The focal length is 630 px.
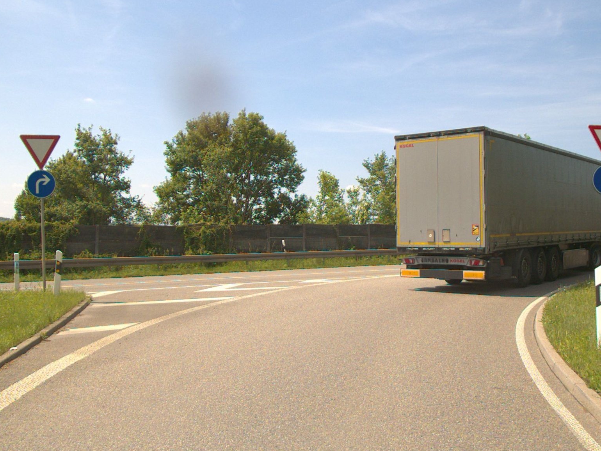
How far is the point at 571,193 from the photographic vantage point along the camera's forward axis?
2073 cm

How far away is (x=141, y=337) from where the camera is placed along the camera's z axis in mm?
8941

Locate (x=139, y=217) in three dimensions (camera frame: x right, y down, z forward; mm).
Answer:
(-9703, -461, 38250)

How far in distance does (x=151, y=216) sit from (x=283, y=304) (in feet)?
97.4

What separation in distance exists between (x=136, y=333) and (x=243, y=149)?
33225mm

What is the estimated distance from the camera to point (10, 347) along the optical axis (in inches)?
297

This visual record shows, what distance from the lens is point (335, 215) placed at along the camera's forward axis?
3355cm

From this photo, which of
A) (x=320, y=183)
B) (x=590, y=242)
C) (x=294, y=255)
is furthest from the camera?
(x=320, y=183)

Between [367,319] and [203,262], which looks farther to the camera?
[203,262]

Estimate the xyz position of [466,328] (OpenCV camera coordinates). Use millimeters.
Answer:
(2672, 1567, 10037)

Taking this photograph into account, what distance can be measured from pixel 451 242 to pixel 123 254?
16.1 metres

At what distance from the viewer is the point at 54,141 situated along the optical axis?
46.7ft

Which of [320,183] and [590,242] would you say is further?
[320,183]

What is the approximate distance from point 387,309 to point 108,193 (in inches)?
1145

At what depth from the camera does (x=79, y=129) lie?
38378 millimetres

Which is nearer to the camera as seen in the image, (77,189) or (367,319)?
(367,319)

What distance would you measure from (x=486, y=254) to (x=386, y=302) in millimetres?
3613

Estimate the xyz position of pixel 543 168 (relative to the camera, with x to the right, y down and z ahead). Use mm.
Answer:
(7233, -1626, 18563)

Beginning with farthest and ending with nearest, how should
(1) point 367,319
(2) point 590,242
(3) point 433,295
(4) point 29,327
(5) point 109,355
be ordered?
1. (2) point 590,242
2. (3) point 433,295
3. (1) point 367,319
4. (4) point 29,327
5. (5) point 109,355

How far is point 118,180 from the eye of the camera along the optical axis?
1584 inches

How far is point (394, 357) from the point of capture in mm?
7658

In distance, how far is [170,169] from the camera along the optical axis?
137 feet

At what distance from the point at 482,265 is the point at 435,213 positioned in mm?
1690
